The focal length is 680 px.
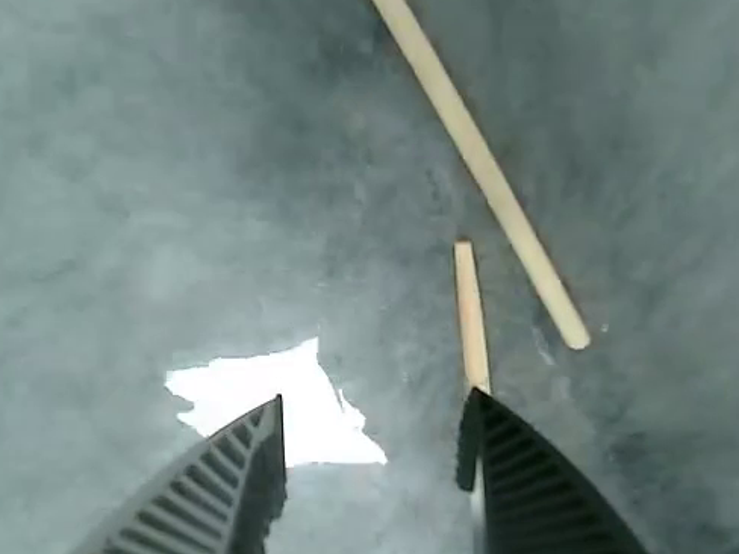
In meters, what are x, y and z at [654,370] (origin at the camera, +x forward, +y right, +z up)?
(0.178, 0.073, -0.024)

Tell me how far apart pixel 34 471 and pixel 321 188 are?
109 mm

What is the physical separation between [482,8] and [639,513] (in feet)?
0.456

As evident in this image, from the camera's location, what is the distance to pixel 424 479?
0.607 feet

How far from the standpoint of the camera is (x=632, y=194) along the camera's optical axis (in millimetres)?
165

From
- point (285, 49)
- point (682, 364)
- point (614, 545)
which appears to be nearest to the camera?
point (614, 545)

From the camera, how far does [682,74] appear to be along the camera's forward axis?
0.158 meters

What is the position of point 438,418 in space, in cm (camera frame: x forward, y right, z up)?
(18.0, 1.8, -3.7)

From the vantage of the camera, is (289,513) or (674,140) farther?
(289,513)

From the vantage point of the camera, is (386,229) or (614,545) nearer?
(614,545)

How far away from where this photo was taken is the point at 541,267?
0.552 feet

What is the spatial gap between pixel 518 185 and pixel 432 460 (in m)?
0.076

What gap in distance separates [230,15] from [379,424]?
4.15 inches

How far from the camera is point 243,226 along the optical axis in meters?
0.163

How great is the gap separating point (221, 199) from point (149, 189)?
0.67 inches

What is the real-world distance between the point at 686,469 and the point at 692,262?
0.058 meters

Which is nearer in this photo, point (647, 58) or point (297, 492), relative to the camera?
point (647, 58)

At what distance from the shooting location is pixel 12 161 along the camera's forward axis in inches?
6.16

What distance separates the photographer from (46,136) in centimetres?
15.5

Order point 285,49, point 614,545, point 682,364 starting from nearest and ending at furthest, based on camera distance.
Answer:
point 614,545
point 285,49
point 682,364

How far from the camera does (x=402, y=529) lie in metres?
0.190

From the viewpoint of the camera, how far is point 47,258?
163 mm

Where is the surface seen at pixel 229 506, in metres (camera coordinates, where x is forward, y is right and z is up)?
(0.095, -0.020, -0.033)
